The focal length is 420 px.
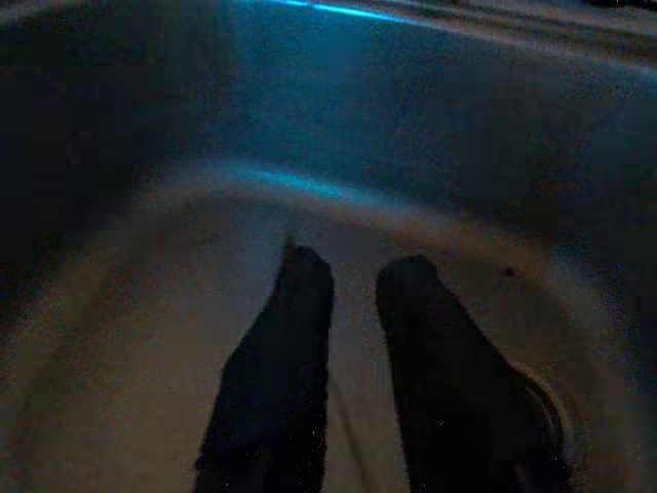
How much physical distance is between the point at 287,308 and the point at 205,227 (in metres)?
0.282

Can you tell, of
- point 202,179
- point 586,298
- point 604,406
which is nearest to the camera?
point 604,406

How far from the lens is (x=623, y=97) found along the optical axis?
25.0 centimetres

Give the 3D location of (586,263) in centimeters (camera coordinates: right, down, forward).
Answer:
(19.3, 1.5, 30.4)

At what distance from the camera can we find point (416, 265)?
9.2 centimetres

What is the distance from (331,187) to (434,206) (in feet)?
0.290

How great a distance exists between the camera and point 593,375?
277 mm

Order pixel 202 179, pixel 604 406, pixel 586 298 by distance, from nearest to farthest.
pixel 604 406
pixel 586 298
pixel 202 179

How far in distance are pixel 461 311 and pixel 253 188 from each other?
0.300 meters

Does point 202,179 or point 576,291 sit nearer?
point 576,291

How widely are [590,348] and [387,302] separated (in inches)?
10.53

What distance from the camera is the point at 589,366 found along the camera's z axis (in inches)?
11.09

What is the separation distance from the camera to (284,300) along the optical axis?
0.252 ft

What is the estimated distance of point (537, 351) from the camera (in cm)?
29.7

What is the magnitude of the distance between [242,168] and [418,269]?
29.0 centimetres

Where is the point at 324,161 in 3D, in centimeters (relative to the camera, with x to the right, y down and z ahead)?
(-0.2, -6.7, 34.2)

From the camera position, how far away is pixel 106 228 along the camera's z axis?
32.2 cm

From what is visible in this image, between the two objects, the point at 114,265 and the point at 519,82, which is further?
the point at 114,265

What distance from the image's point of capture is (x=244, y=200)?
0.359 meters

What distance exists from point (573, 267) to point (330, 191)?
0.200m

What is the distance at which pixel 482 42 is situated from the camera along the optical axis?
0.260 m

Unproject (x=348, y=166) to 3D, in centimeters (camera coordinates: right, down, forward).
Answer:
(1.8, -6.2, 33.9)

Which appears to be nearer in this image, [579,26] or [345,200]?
[579,26]
